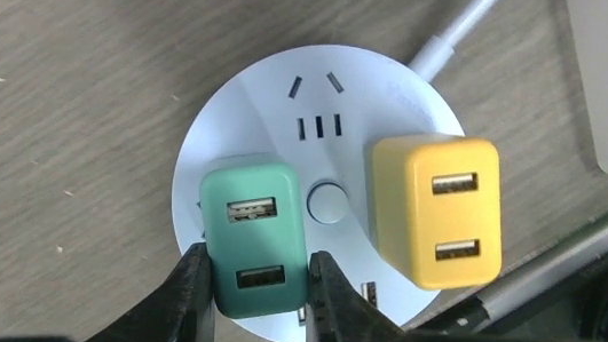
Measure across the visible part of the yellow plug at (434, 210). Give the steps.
True span ≈ 4.1 cm
Edges: (432, 135), (438, 287)
Span in the image = √((438 − 432)² + (287 − 135)²) = 152 px
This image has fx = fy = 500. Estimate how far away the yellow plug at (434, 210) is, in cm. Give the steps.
Distance = focal length × true span ÷ span in the image = 500 × 4.1 ÷ 152 = 13.5 cm
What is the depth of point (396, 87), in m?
0.164
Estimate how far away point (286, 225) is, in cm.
12.4
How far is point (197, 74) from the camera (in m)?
0.191
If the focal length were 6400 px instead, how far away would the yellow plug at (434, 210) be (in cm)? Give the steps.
Distance = focal length × true span ÷ span in the image = 6400 × 4.1 ÷ 152 = 172.6 cm
